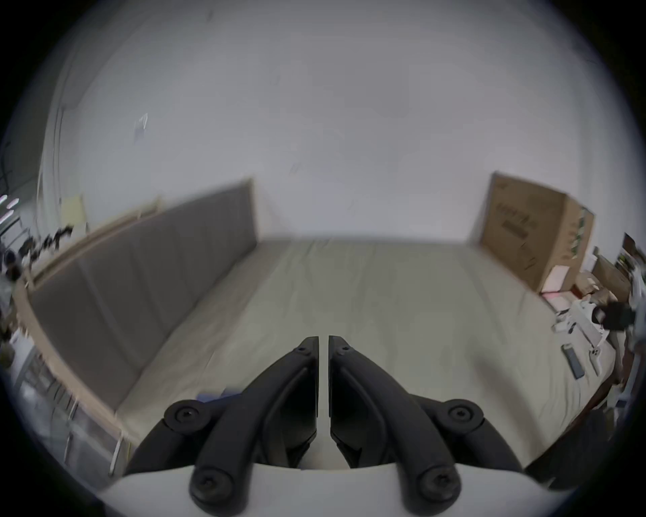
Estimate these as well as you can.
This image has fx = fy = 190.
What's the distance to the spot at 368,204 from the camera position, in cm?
104.9 centimetres
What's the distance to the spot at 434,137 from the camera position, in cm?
81.6 centimetres
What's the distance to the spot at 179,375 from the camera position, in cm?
33.9 centimetres
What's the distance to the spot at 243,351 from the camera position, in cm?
43.7 centimetres
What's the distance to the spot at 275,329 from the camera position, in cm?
51.1 centimetres
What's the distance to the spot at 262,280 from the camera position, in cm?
74.0 centimetres
